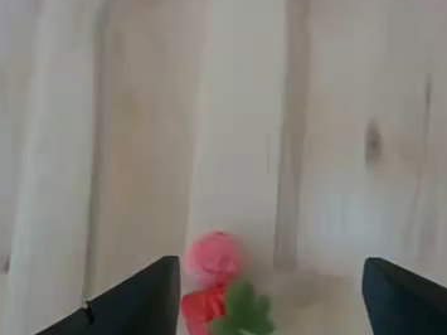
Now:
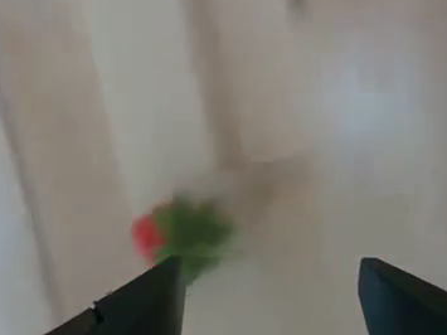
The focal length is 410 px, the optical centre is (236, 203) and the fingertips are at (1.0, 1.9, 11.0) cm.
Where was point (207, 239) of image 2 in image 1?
[251, 330]
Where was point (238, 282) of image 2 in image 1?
out of view
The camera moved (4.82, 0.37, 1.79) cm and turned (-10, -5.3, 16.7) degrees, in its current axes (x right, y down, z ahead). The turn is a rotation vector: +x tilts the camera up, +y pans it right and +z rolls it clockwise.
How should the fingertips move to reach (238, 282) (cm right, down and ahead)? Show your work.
Same point in image 1: out of view, so can't triangulate
Depth ≈ 19.4 cm
Right of the camera = (x - centre x) × depth / focal length = (238 - 236) × 19.4 / 410 = 0.1 cm
Down from the camera = (y - centre y) × depth / focal length = (282 - 203) × 19.4 / 410 = 3.7 cm
From the fingertips = (right, down, depth) - fingertips = (0.1, 3.7, 19.4) - (1.0, 1.9, 11.0) = (-0.9, 1.8, 8.4) cm
Between the fingers? no
